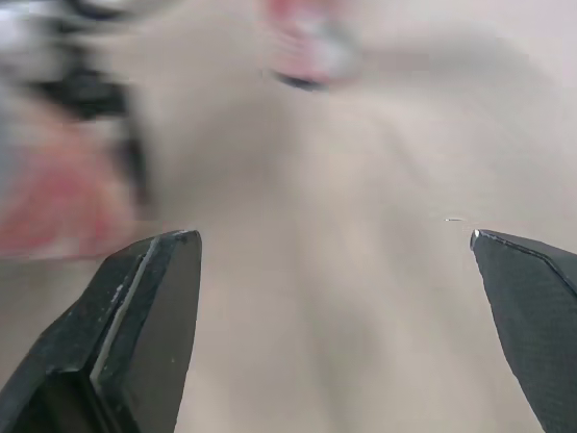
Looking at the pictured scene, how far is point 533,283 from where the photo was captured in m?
0.078

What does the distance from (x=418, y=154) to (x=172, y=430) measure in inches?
9.11

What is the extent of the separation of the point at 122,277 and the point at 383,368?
140 mm

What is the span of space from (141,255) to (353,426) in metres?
0.134

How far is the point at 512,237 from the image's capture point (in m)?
0.090

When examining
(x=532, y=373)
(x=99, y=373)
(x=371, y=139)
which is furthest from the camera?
(x=371, y=139)

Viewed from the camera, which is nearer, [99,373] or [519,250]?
[99,373]

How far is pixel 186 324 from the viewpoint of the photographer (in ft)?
0.276

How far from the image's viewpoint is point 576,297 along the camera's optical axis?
0.066 meters

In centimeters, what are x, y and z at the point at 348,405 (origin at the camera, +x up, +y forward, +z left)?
(-8.1, 17.5, -2.6)

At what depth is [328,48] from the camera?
30.6 centimetres

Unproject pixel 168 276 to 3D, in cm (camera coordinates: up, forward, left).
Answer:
(-1.1, 7.3, 2.1)

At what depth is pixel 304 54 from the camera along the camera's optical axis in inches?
12.37

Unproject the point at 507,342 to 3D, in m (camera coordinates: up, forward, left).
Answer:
(-0.028, 0.088, -0.048)

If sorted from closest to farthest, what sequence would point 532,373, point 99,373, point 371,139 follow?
point 99,373 < point 532,373 < point 371,139

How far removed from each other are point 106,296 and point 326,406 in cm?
13.9

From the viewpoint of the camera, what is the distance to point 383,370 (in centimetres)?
17.7

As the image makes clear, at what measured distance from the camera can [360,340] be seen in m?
0.191

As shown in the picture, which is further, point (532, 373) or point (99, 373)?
point (532, 373)

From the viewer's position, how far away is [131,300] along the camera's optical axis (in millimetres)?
65

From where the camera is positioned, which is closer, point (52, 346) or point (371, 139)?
point (52, 346)

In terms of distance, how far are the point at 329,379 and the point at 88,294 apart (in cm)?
14.2

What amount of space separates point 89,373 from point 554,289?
0.251 ft
